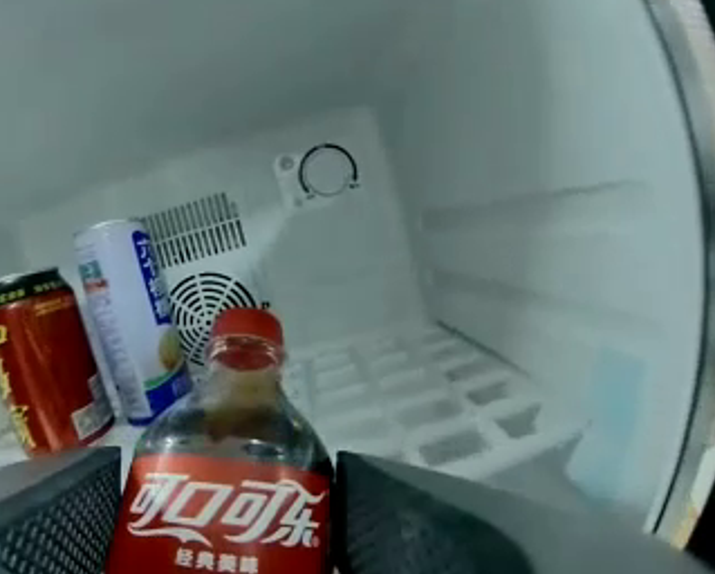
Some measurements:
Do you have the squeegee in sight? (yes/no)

No

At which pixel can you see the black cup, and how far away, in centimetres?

Black cup not found

What's the depth to pixel column 491, row 250? (in centimetres) Round it.

Around 18 centimetres

Is pixel column 474, row 45 at a shallower depth than pixel column 245, row 187? (yes/no)

Yes

Which sits closer to the camera, the red can at column 41, row 366 or pixel column 175, row 1, in this frame?

Pixel column 175, row 1

